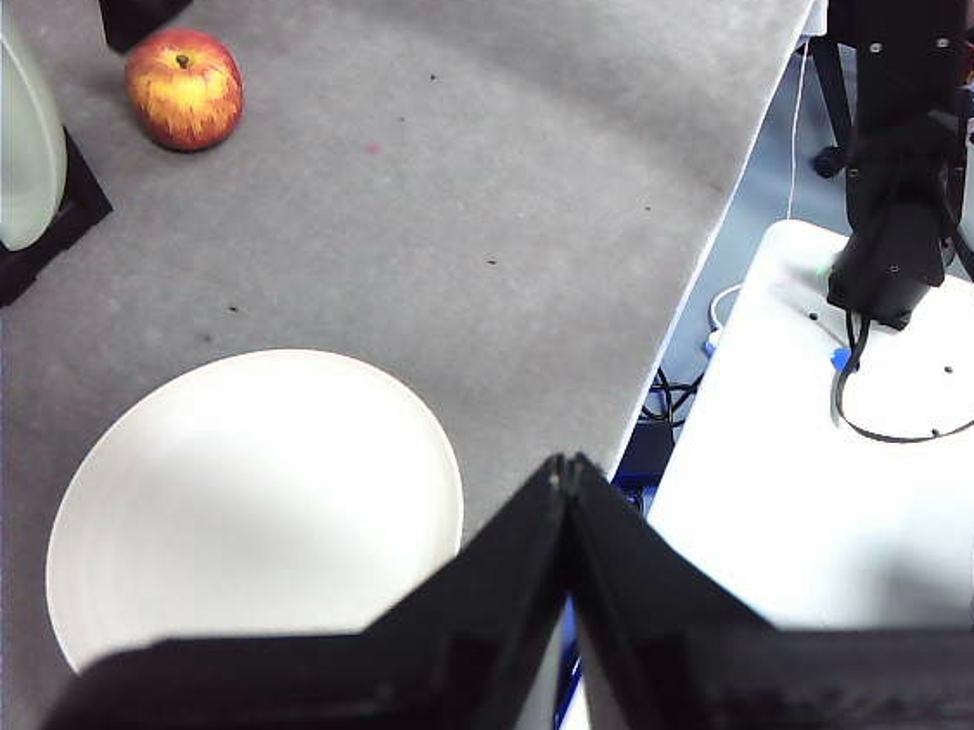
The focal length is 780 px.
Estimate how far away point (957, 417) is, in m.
0.50
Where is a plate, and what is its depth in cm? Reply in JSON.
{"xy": [274, 493], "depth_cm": 43.0}
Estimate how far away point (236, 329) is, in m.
0.49
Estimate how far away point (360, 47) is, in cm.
62.9
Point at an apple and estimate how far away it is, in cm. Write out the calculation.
Location: (182, 73)
Endpoints: (136, 113), (234, 64)
Span in pixels = sqrt((234 - 136)^2 + (113 - 64)^2) = 110 px
Physical span: about 7.0 cm
Depth = focal length * physical span / span in pixels = 780 * 7.0 / 110 = 49.6 cm
